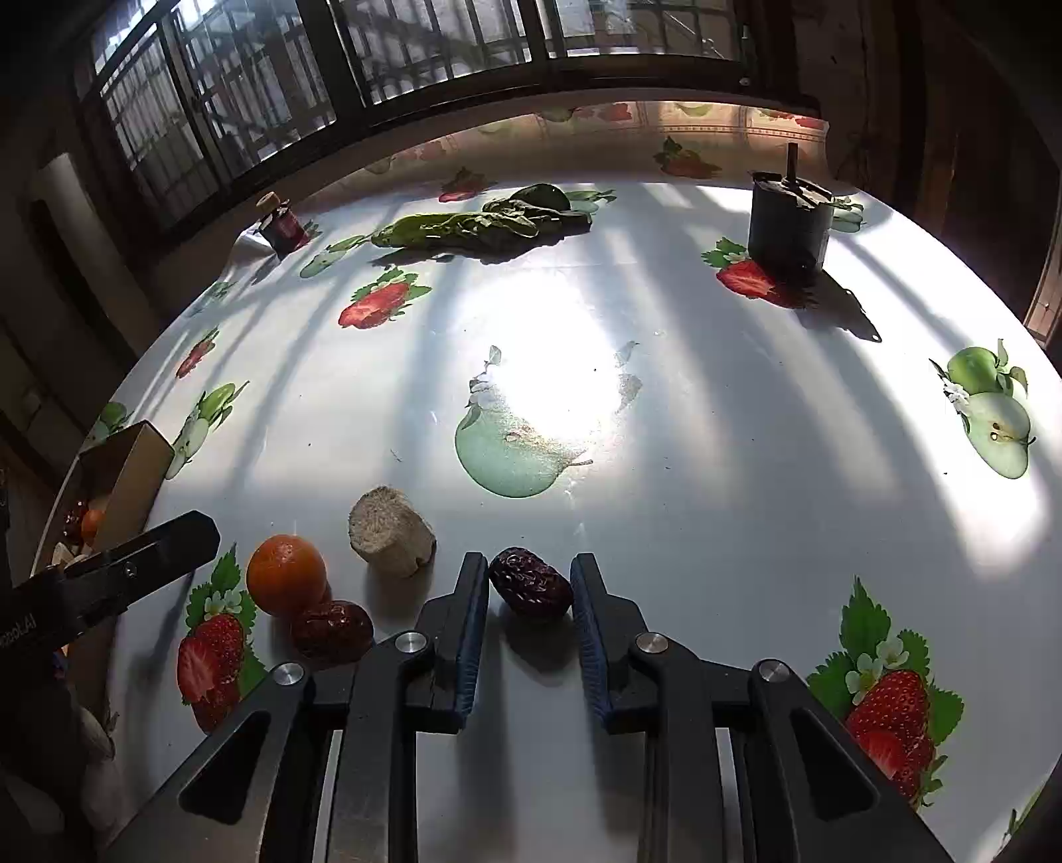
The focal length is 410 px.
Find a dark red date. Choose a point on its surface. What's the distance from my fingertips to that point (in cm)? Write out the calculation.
Where the fingertips would meet: at (527, 570), depth ≈ 12.9 cm
Dark red date: at (531, 588), depth ≈ 10.6 cm
Forward = object depth − fingertip depth = 10.6 − 12.9 = -2.3 cm
Right of the fingertips ≈ 0.1 cm
Down from the fingertips ≈ -0.2 cm
Straight-line distance = √(forward² + right² + down²) = √((-2.3)² + 0.1² + (-0.2)²) = 2.3 cm
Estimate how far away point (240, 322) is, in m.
0.328
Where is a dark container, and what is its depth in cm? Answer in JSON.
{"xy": [790, 222], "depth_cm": 17.2}
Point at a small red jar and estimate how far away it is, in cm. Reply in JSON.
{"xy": [281, 222], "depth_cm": 42.6}
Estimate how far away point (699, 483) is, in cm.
13.4
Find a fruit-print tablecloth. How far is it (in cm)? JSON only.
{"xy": [665, 464], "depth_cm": 14.1}
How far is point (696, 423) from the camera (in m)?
0.149
